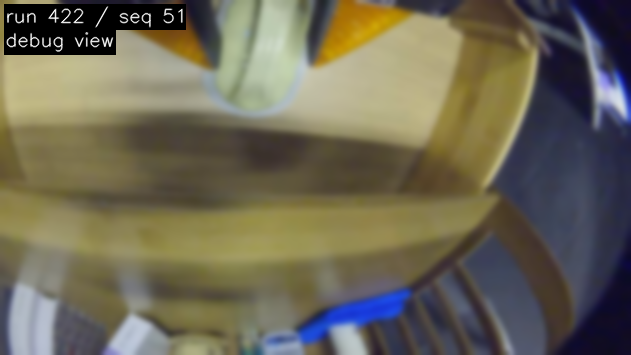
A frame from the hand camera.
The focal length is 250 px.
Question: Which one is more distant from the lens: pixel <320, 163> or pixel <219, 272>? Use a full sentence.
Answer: From the camera's viewpoint, the farther of pixel <320, 163> and pixel <219, 272> is pixel <320, 163>.

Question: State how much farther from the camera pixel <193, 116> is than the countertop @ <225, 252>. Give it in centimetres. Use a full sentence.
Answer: Pixel <193, 116> is farther from the camera than the countertop @ <225, 252> by 5.7cm.

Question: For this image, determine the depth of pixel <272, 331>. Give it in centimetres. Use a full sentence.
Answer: The camera sees pixel <272, 331> at a depth of 31.8cm.

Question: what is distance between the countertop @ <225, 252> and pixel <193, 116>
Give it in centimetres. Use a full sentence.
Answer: distance from the countertop @ <225, 252> to pixel <193, 116> is roughly 13.3cm

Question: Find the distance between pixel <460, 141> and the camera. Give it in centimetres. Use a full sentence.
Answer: The camera's distance to pixel <460, 141> comes out to 24.1cm.

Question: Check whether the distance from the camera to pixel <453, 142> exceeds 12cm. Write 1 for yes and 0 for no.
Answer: 1

